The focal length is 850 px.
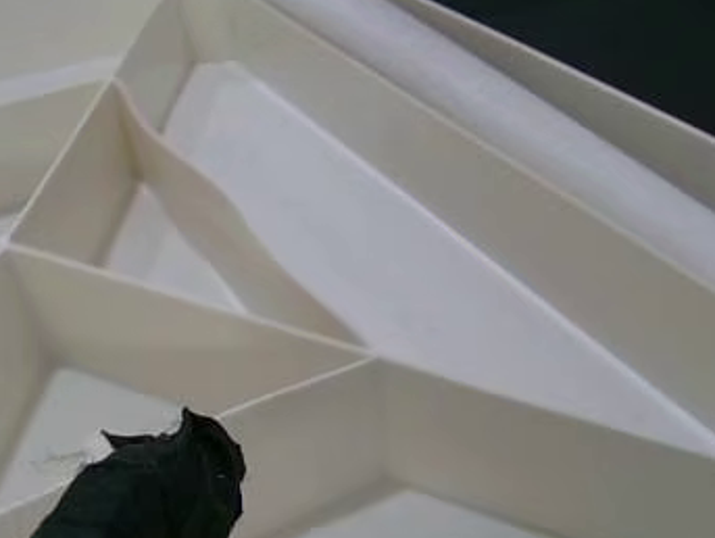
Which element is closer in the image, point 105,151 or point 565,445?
point 565,445

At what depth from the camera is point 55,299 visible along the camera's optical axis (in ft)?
0.715

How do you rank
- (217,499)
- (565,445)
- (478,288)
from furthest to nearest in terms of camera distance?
(478,288), (565,445), (217,499)

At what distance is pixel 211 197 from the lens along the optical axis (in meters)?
0.259

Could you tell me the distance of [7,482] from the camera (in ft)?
0.640

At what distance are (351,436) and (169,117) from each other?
17.8cm

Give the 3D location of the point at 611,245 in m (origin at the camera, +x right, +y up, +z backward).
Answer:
(0.065, 0.006, -0.214)

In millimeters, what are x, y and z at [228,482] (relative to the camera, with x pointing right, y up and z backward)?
(-15, -26, -103)

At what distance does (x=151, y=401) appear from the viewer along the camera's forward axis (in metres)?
0.213

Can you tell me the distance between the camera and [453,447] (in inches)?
7.03

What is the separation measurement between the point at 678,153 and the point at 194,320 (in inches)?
5.48

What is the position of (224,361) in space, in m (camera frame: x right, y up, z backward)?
(-0.031, -0.022, -0.203)

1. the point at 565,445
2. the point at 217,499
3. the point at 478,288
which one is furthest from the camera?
the point at 478,288

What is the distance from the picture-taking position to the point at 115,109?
0.286m

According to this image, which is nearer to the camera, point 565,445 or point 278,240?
point 565,445

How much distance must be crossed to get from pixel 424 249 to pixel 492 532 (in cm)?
9.7

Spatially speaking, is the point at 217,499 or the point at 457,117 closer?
the point at 217,499

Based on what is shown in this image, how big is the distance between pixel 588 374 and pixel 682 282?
3.1 centimetres

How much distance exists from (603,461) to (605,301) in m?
0.061

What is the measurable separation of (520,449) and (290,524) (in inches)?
1.97

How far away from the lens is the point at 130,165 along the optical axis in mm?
284

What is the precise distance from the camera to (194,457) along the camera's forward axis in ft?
0.304

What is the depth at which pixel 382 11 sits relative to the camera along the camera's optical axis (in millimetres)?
314
